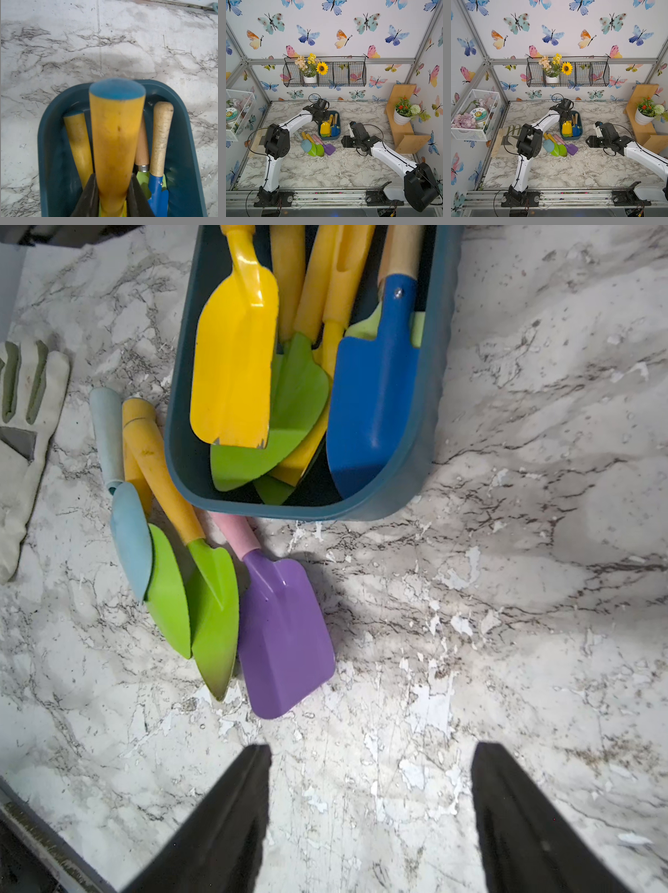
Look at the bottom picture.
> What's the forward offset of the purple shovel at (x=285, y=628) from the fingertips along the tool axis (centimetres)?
13.9 centimetres
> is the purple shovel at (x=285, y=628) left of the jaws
yep
